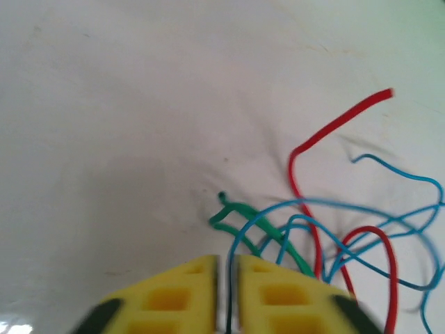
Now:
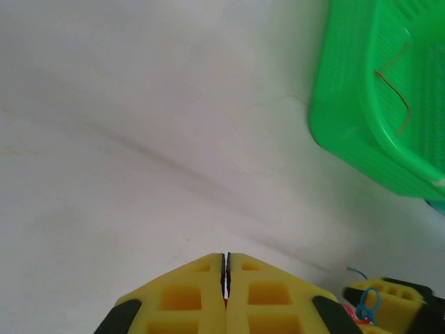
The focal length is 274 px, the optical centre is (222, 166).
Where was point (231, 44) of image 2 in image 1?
out of view
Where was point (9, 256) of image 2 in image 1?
out of view
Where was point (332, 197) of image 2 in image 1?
out of view
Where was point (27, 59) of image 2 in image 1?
out of view
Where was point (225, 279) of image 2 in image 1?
on the gripper
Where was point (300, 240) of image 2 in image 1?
[419, 167]
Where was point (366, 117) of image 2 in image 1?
out of view
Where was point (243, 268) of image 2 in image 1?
on the gripper
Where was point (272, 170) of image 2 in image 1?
[370, 46]
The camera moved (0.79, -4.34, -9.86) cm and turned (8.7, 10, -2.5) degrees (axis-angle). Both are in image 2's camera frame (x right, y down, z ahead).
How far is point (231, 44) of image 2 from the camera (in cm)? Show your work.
Match in image 1: out of view, so can't triangulate
Estimated depth ≈ 27.5 cm
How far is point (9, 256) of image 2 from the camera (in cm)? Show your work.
Match in image 1: out of view, so can't triangulate
Estimated depth ≈ 16.0 cm
